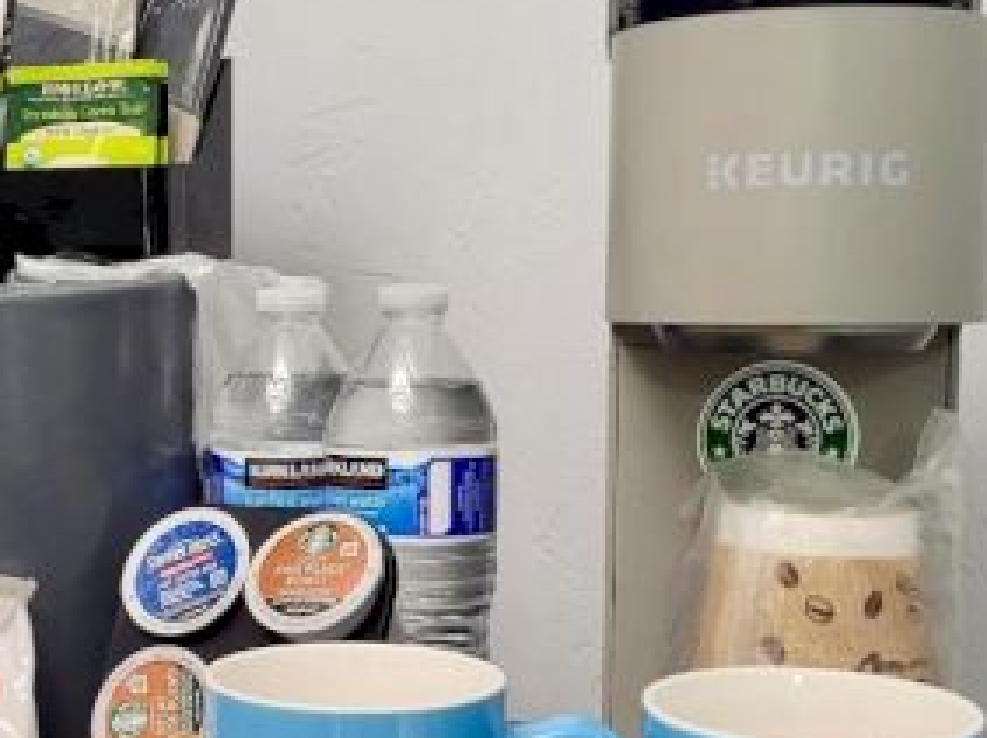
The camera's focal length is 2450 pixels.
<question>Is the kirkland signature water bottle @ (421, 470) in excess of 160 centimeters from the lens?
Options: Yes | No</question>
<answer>No</answer>
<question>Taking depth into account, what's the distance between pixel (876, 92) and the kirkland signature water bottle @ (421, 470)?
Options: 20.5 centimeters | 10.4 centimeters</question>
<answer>20.5 centimeters</answer>
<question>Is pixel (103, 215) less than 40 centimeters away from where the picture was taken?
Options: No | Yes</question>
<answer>No</answer>
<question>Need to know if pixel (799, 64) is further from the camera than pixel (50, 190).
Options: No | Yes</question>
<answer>No</answer>
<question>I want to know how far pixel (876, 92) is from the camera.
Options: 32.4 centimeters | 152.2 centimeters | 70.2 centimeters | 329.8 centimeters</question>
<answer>70.2 centimeters</answer>
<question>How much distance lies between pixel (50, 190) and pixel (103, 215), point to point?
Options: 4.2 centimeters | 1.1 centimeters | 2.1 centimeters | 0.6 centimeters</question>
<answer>2.1 centimeters</answer>
